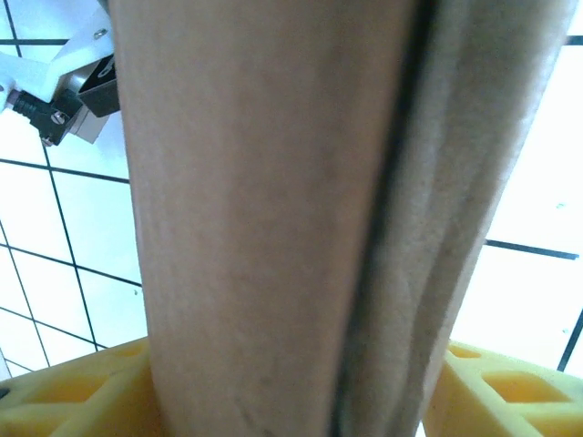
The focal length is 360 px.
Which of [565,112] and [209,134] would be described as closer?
[209,134]

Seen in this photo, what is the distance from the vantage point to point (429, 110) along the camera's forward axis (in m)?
0.05

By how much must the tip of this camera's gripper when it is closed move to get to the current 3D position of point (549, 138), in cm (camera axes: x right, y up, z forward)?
(12.1, 7.3, 7.4)

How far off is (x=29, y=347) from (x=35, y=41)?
1.259 feet

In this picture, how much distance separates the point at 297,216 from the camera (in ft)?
0.17

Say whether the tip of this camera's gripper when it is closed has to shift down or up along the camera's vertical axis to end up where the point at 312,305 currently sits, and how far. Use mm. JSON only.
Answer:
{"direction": "up", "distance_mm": 21}

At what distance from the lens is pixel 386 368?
0.205 feet

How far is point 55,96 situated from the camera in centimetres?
16.6

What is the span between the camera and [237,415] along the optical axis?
0.215 ft

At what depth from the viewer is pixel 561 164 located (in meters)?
0.17

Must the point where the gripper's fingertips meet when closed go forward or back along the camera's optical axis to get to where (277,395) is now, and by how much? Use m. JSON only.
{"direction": "back", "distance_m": 0.030}

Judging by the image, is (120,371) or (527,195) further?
(527,195)

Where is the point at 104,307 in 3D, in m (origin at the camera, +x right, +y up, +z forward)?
(-0.188, -0.088, 0.362)

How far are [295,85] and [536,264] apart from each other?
199mm

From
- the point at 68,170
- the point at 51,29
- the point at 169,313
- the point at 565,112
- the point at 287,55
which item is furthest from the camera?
the point at 68,170

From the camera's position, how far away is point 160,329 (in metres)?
0.07

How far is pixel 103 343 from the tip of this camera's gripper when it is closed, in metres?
0.37

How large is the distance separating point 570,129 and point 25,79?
0.831 ft

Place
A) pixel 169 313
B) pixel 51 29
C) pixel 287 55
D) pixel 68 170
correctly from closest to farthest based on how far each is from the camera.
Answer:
pixel 287 55 < pixel 169 313 < pixel 51 29 < pixel 68 170

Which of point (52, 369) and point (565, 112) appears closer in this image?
point (52, 369)

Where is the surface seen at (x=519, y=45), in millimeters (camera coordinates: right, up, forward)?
(28, 21, 44)

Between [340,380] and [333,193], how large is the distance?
0.115 feet

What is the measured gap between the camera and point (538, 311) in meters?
0.20

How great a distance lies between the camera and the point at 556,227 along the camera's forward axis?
0.18m

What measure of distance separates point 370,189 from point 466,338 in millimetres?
212

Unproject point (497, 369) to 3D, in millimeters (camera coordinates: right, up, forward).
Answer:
(42, -30, 72)

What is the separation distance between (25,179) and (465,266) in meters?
0.39
